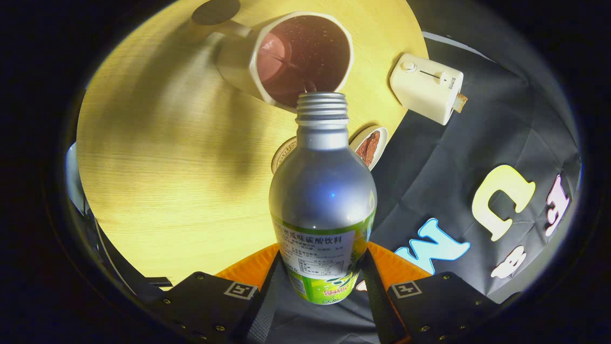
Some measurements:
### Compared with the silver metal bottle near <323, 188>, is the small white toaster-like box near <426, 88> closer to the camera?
no

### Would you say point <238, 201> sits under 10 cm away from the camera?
no

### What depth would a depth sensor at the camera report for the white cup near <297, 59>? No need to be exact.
15 cm or so.

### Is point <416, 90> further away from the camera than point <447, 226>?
no

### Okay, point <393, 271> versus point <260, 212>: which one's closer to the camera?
Point <393, 271>, I think.

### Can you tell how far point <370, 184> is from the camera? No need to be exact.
About 9 cm.

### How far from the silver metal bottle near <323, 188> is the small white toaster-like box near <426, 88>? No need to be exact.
About 41 cm.

